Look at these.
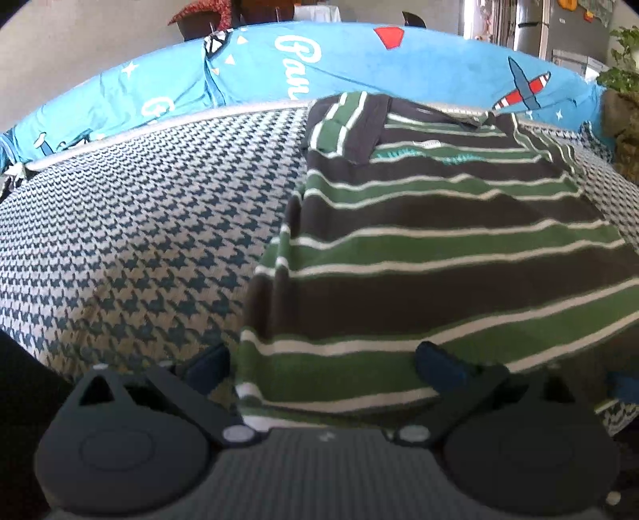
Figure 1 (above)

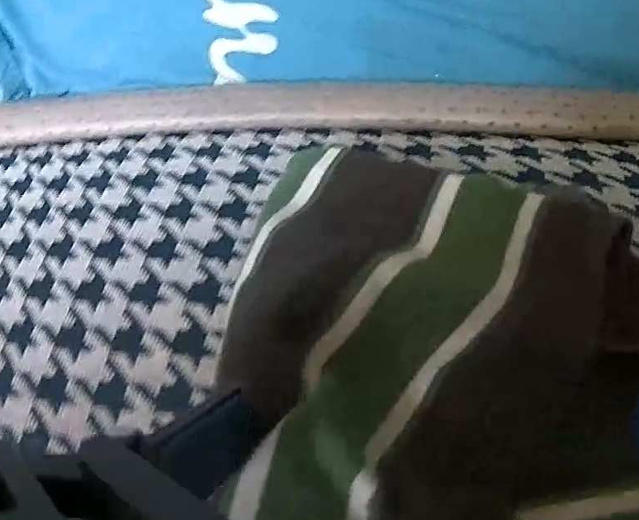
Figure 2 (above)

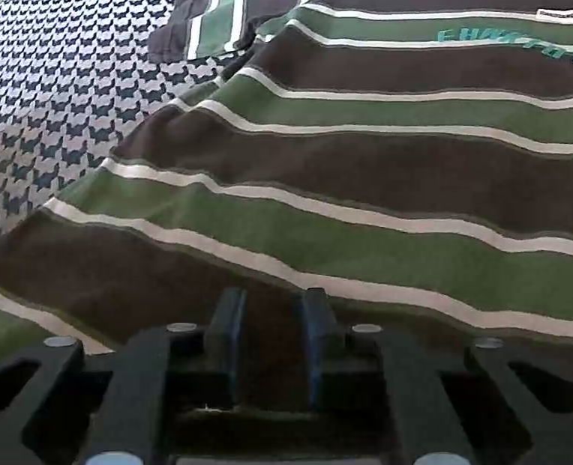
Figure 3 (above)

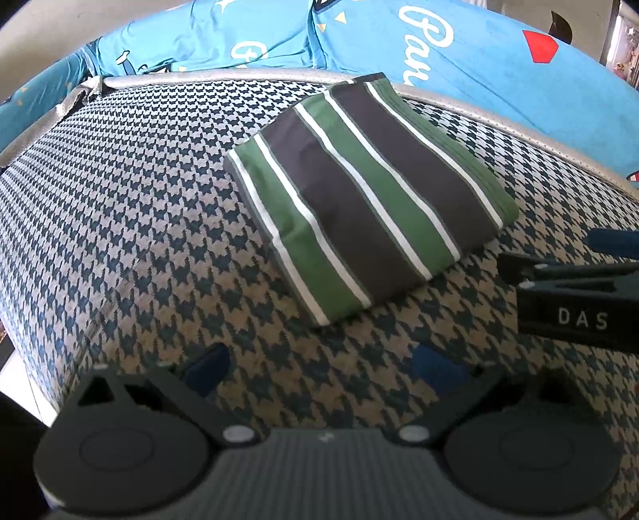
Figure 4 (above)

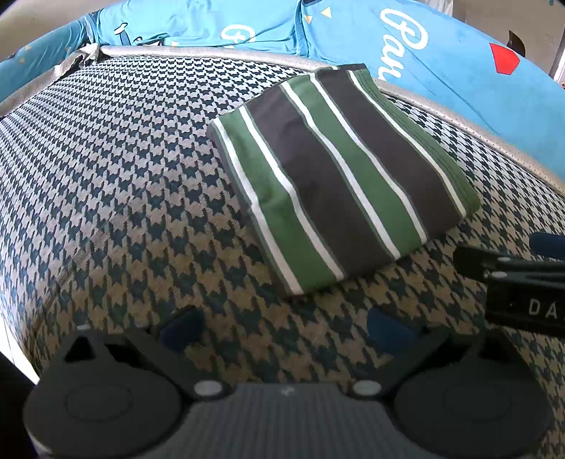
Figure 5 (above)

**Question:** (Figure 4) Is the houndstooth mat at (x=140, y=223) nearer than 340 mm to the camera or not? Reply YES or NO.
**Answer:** YES

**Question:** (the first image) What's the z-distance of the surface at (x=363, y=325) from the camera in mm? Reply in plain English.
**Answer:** The surface at (x=363, y=325) is at a depth of 159 mm.

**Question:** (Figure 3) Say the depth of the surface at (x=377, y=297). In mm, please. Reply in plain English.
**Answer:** Along the camera's viewing axis, the surface at (x=377, y=297) is 164 mm out.

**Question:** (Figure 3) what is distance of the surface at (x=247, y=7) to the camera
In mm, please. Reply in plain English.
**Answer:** Measured from the camera, the surface at (x=247, y=7) is 369 mm away.

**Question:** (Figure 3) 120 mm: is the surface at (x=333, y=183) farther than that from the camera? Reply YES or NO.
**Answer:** YES

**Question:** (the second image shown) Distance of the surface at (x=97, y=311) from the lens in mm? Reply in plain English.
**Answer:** The surface at (x=97, y=311) has a depth from the camera of 226 mm.

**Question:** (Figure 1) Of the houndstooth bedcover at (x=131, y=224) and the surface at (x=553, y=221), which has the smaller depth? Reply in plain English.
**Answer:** Between the surface at (x=553, y=221) and the houndstooth bedcover at (x=131, y=224), the nearer to the camera turns out to be the surface at (x=553, y=221).

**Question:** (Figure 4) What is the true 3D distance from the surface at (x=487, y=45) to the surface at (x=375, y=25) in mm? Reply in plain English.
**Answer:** The Euclidean distance from the surface at (x=487, y=45) to the surface at (x=375, y=25) measures 165 mm.

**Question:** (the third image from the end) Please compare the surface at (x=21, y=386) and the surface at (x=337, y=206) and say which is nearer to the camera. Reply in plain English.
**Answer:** Of the surface at (x=337, y=206) and the surface at (x=21, y=386), the one nearer the lens is the surface at (x=21, y=386).

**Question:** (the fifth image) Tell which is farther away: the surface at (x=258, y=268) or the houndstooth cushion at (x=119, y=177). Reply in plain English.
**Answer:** Of the two, the surface at (x=258, y=268) and the houndstooth cushion at (x=119, y=177), the farther is the houndstooth cushion at (x=119, y=177).

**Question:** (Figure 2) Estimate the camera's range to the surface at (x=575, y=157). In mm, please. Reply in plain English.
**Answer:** The surface at (x=575, y=157) is at a depth of 265 mm.

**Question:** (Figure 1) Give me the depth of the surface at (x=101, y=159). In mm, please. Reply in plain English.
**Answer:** The camera sees the surface at (x=101, y=159) at a depth of 405 mm.

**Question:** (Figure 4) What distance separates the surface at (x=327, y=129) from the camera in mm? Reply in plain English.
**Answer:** From the lens, the surface at (x=327, y=129) is about 230 mm away.

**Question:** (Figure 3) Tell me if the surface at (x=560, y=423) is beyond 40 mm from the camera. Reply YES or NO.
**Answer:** YES

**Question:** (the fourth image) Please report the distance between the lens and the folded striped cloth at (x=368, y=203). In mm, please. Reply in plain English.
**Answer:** The z-distance from the camera to the folded striped cloth at (x=368, y=203) is 210 mm.

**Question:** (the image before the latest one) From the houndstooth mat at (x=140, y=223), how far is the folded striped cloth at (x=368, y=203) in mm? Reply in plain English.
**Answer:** The 3D distance between the houndstooth mat at (x=140, y=223) and the folded striped cloth at (x=368, y=203) comes to 208 mm.

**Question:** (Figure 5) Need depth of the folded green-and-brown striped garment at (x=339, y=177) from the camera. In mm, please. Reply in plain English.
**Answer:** The folded green-and-brown striped garment at (x=339, y=177) sits 198 mm from the camera.

